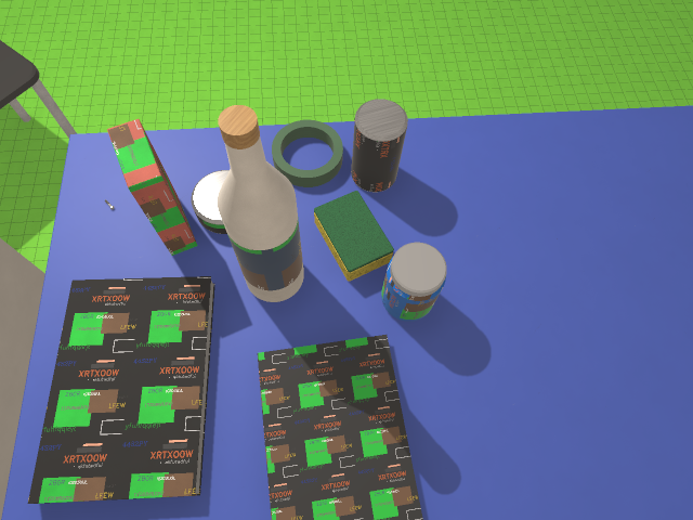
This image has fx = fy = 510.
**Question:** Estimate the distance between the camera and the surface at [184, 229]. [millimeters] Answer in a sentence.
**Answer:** The depth is 630 millimetres.

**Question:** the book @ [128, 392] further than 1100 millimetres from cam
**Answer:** No.

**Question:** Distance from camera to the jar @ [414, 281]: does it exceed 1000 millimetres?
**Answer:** No.

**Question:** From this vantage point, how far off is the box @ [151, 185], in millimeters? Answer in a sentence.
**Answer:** The camera is 535 millimetres from the box @ [151, 185].

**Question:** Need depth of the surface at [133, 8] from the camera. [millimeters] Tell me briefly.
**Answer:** 2092 millimetres or so.

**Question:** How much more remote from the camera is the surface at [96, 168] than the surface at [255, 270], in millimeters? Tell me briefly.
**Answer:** Roughly 164 millimetres.

